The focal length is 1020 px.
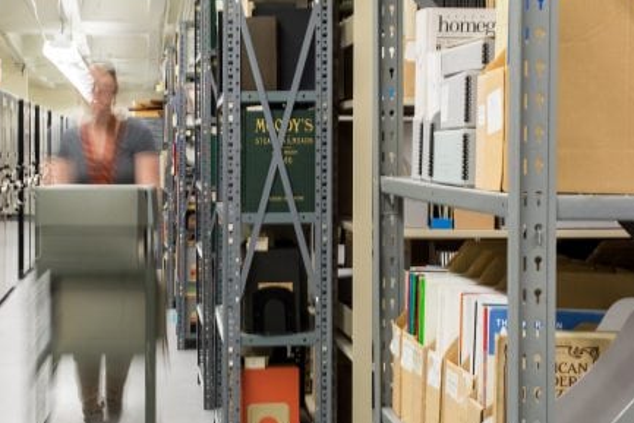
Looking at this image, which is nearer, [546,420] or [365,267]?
[546,420]

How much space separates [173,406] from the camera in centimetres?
638

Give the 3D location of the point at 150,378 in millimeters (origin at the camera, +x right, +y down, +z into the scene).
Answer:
(-861, 861, 5241)

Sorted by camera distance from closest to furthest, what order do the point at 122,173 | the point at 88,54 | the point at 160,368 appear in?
the point at 122,173
the point at 160,368
the point at 88,54

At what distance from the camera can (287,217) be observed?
371cm

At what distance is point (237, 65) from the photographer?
3.68 m

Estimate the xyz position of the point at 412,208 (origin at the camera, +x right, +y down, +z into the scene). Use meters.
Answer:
(0.37, -0.01, 4.03)

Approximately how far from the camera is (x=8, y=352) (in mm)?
7885

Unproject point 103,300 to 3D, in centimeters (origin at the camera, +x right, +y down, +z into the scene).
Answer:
(-106, 44, 501)

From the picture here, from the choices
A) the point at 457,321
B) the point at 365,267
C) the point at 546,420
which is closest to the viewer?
the point at 546,420

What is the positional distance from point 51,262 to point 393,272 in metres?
3.00

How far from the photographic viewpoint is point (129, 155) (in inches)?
223

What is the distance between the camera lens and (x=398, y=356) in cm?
212

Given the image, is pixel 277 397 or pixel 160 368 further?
pixel 160 368

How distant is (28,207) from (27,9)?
13.8 ft

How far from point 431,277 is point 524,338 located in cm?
74

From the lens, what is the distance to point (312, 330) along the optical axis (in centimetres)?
380

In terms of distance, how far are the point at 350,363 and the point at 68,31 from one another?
13827 mm

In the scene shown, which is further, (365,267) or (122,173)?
(122,173)

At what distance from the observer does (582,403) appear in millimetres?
1571

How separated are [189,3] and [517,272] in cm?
1392

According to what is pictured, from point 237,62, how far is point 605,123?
2.35 metres

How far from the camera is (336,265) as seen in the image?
3712mm
